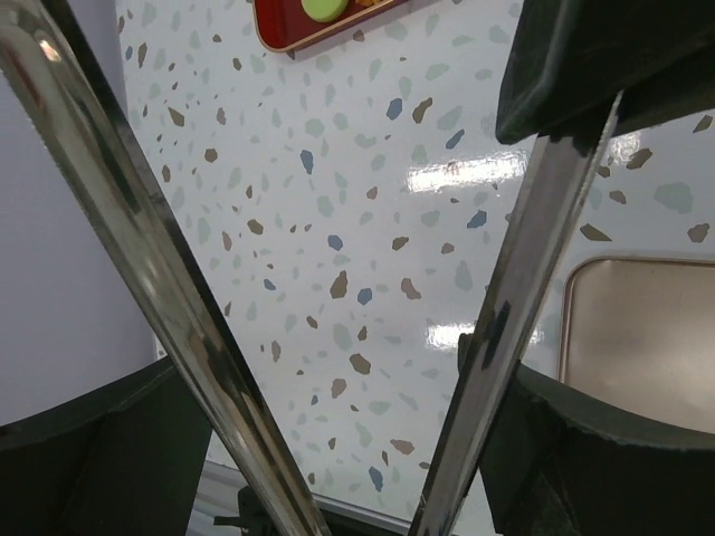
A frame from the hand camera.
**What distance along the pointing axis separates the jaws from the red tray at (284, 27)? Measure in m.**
0.316 m along the approach axis.

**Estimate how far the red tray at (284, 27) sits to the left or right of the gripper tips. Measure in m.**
Roughly 0.057 m left.

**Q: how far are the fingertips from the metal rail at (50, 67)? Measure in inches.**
I'd put it at 4.3 in.

